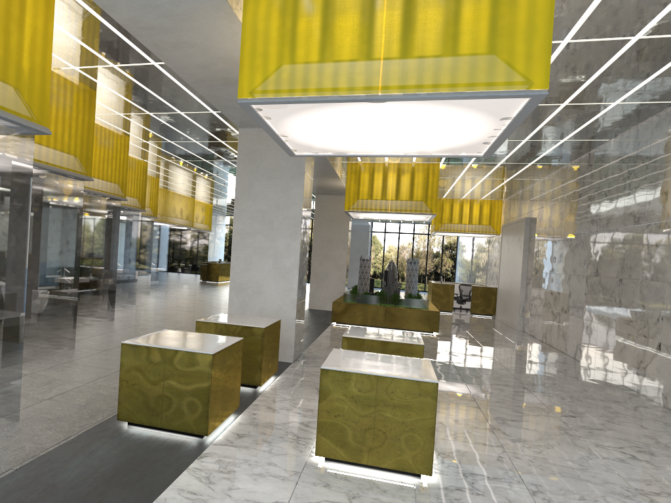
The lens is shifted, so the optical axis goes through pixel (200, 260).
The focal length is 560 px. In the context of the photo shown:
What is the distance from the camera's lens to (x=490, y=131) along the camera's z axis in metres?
7.01

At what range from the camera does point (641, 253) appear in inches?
477

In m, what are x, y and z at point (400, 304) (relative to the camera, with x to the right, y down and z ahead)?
(7.21, 1.61, 20.07)

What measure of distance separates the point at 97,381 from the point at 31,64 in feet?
17.8

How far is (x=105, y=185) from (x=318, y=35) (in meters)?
11.3

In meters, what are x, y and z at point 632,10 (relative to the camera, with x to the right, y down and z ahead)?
(5.62, -3.24, 7.25)

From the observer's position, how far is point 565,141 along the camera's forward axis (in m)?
14.8

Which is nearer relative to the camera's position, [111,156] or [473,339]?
[111,156]

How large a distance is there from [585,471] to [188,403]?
499 cm

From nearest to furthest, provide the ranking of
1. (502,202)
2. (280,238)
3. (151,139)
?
(280,238)
(151,139)
(502,202)

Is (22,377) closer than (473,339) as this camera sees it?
Yes

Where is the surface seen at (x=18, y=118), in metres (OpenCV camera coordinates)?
(-2.22, -1.74, 6.87)

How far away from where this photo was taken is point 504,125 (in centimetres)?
665

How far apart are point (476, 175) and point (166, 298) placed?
46.5 ft

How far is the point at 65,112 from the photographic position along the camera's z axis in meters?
11.7

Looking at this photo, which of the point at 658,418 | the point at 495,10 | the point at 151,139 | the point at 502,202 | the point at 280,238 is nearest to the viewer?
the point at 495,10

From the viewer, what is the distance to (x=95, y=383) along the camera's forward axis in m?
9.75

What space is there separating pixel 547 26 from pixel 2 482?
691cm

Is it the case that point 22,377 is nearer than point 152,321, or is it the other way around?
point 22,377

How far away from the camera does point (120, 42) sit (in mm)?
9557

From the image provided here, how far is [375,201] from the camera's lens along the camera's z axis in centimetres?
1970

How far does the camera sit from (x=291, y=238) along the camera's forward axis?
12.8 m

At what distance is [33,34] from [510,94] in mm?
5514
